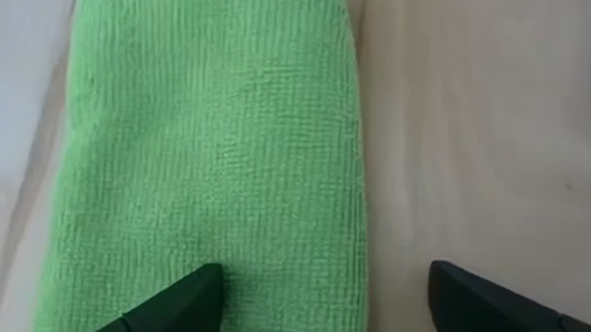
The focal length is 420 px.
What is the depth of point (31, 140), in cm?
15.2
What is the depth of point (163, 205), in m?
0.12
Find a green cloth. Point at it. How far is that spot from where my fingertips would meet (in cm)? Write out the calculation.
Where the fingertips would meet: at (328, 284), depth ≈ 11.0 cm
Green cloth: at (210, 177), depth ≈ 11.5 cm
Ahead = object depth - fingertip depth = 11.5 - 11.0 = 0.5 cm
Right of the fingertips ≈ -3.2 cm
Down from the fingertips ≈ -2.8 cm
Distance = sqrt(ahead^2 + right^2 + down^2) = sqrt(0.5^2 + (-3.2)^2 + (-2.8)^2) = 4.3 cm
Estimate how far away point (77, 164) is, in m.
0.12
